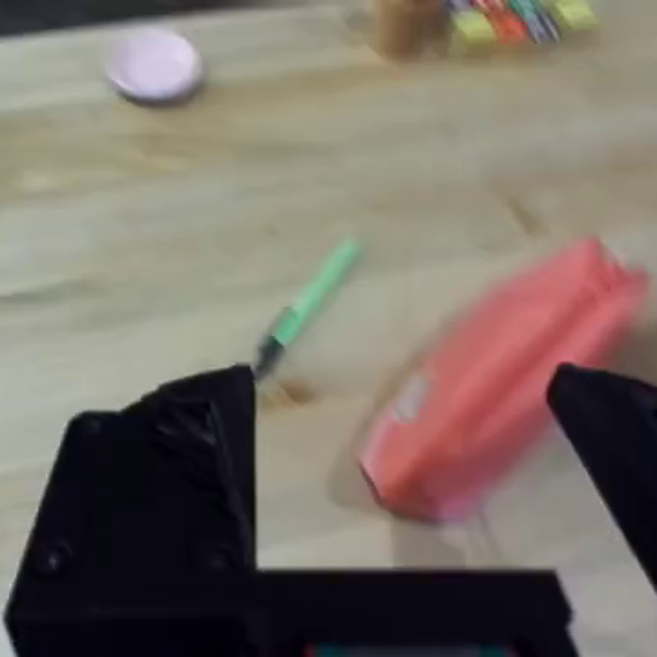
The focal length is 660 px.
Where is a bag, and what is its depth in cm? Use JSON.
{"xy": [497, 373], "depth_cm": 40.2}
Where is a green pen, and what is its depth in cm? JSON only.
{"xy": [309, 303], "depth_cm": 49.8}
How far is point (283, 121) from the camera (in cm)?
58.5
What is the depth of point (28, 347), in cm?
48.1
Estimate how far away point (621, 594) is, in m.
0.427
